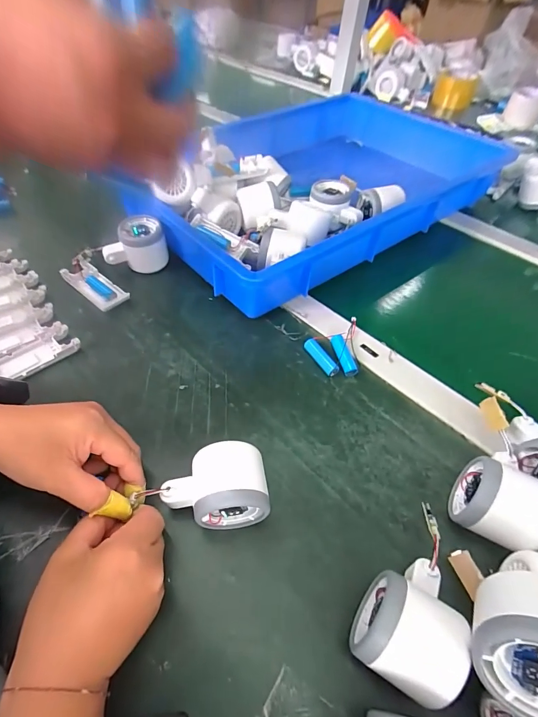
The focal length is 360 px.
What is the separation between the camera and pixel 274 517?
294mm

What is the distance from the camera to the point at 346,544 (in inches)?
11.18

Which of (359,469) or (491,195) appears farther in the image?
(491,195)

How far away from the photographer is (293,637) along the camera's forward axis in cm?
23.4

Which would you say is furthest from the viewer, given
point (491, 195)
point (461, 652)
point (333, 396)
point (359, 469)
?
point (491, 195)

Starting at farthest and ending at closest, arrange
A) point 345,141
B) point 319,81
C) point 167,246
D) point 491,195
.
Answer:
point 319,81
point 345,141
point 491,195
point 167,246

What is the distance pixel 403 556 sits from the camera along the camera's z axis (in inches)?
11.04

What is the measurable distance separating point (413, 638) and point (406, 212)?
46.0 cm

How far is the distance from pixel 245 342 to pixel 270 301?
0.057 metres

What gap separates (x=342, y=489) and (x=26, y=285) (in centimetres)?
45.6

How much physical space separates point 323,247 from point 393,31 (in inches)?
40.23

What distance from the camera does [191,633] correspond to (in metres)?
0.229

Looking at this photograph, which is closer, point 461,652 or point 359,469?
point 461,652

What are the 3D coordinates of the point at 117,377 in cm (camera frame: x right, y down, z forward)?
(-16.8, 2.4, 37.9)

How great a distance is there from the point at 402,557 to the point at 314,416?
0.473ft

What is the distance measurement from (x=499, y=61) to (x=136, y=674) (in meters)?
1.400

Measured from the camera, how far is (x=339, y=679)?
221 millimetres

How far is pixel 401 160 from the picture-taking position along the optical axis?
753mm

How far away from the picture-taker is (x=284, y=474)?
1.048 feet

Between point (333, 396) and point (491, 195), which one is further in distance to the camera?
point (491, 195)

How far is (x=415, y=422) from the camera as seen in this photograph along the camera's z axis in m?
0.369

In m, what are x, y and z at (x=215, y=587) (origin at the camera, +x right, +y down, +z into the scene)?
(-0.042, 0.178, 0.253)

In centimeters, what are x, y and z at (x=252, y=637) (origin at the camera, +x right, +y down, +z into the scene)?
(-1.2, 20.1, 23.3)
